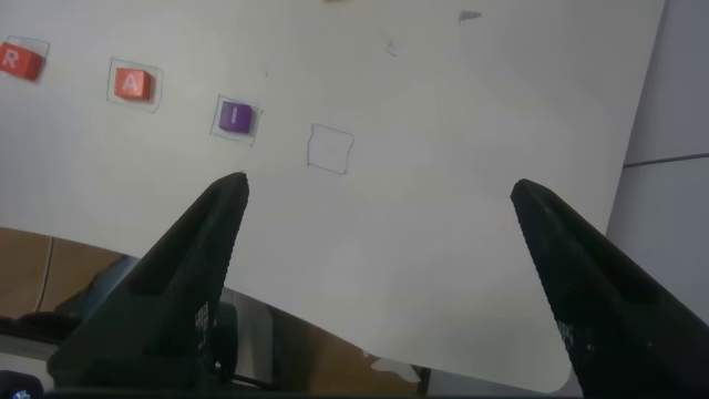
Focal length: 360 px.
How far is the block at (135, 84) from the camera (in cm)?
36.0
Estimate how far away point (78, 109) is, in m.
0.39
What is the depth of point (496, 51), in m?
0.44
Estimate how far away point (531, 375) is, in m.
0.44
